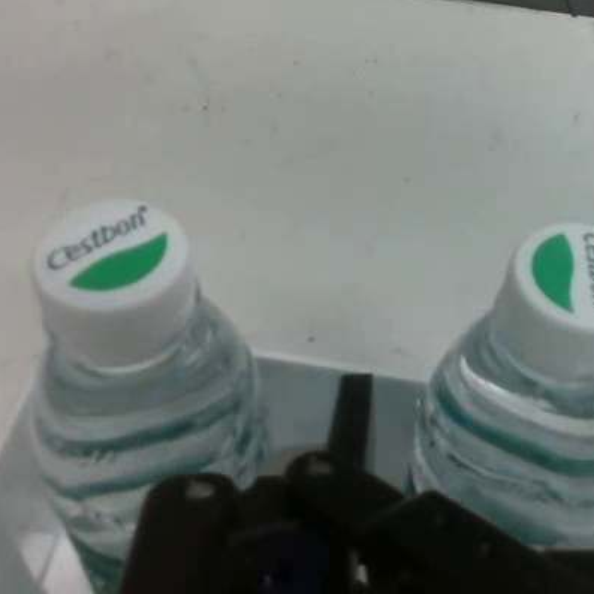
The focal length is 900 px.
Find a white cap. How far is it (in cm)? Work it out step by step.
Position in the image: (114, 279)
Edges: (94, 204), (137, 363)
Span in pixels = sqrt((137 - 94)^2 + (363 - 204)^2) = 165 px
True span: about 3.4 cm
Depth = focal length * true span / span in pixels = 900 * 3.4 / 165 = 18.5 cm
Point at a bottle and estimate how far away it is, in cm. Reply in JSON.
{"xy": [525, 428], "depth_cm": 21.5}
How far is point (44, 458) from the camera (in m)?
0.215
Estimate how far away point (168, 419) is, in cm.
20.4
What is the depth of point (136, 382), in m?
0.197
